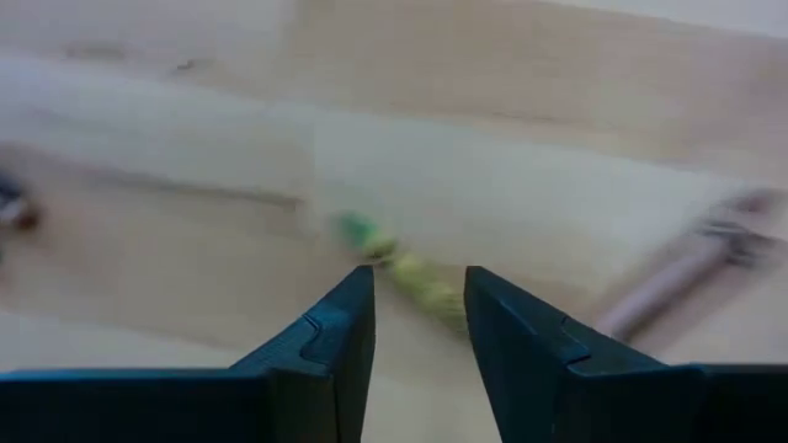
Query: By how much should the gripper move forward to bring its tips level with the blurred green crayon at (400, 271)? No need to be exact.
Result: 25 mm
Query: How far does the blurred green crayon at (400, 271) sit to either side of the jaws? No need to be exact.
Result: 7 mm left
